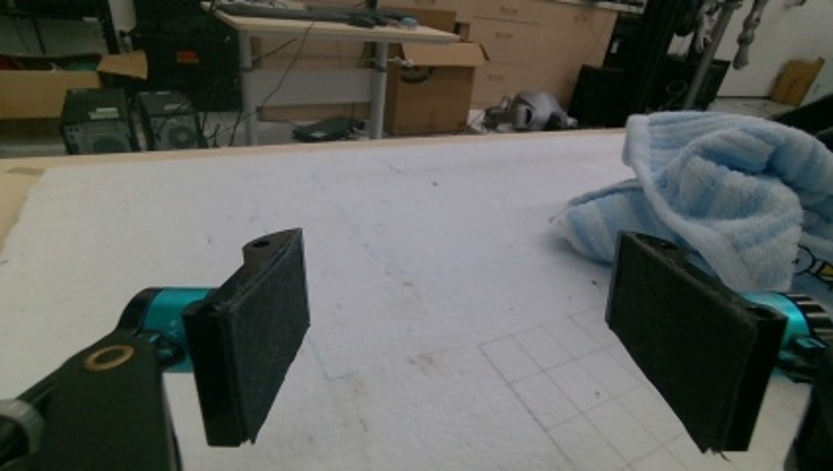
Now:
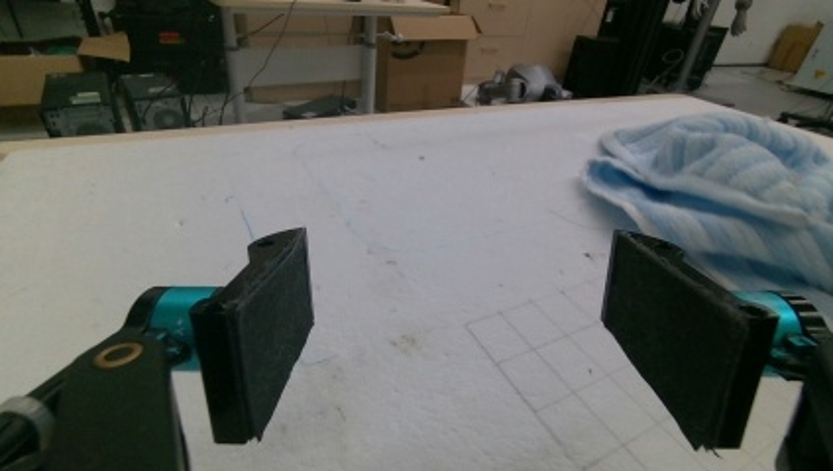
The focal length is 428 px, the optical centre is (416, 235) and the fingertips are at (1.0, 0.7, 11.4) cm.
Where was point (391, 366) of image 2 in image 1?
[410, 382]
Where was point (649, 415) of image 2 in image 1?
[653, 437]
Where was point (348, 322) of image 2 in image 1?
[369, 340]
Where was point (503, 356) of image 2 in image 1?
[515, 376]
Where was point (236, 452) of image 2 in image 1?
[267, 459]
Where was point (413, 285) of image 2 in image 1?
[429, 306]
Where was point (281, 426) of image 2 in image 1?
[309, 436]
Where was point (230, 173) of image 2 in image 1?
[254, 194]
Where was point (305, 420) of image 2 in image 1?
[330, 431]
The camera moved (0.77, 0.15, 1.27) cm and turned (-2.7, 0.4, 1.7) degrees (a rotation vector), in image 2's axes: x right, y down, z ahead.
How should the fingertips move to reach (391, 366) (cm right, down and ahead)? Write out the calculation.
Match in image 1: (410, 382)
Lens distortion: small
Without the rotation = (410, 382) rotated by (2.7, -0.4, -1.7) degrees = (411, 360)
Disparity in x = 411 − 391 = 20 px
Pixels from centre = 411 − 416 = -5 px
Depth = (focal length × move right − pixels from centre × move ahead) / disparity = (428 × 0.77 − (-5) × 1.27) / 20 = (329.56 − (-6.35)) / 20 = 335.91 / 20 = 16.8 cm
Right of the camera = (x − centre x) × depth / focal length = (391 − 416) × 16.8 / 428 = -1.0 cm
Down from the camera = (y − centre y) × depth / focal length = (366 − 235) × 16.8 / 428 = 5.1 cm
Offset = (right, down, depth) − fingertips = (-1.0, 5.1, 16.8) − (1.0, 0.7, 11.4) = (-2.0, 4.4, 5.4) cm
Between the fingers? no
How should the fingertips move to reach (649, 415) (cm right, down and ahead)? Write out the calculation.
Match in image 1: (653, 437)
Lens distortion: small
Without the rotation = (653, 437) rotated by (2.7, -0.4, -1.7) degrees = (650, 405)
Disparity in y = 405 − 415 = -10 px
Pixels from centre = 405 − 235 = 170 px
Depth = (focal length × move down − pixels from centre × move ahead) / disparity = (428 × 0.15 − 170 × 1.27) / (-10) = (64.2 − 215.9) / (-10) = -151.7 / (-10) = 15.2 cm
Right of the camera = (x − centre x) × depth / focal length = (649 − 416) × 15.2 / 428 = 8.3 cm
Down from the camera = (y − centre y) × depth / focal length = (415 − 235) × 15.2 / 428 = 6.4 cm
Offset = (right, down, depth) − fingertips = (8.3, 6.4, 15.2) − (1.0, 0.7, 11.4) = (7.3, 5.7, 3.8) cm
Between the fingers? no
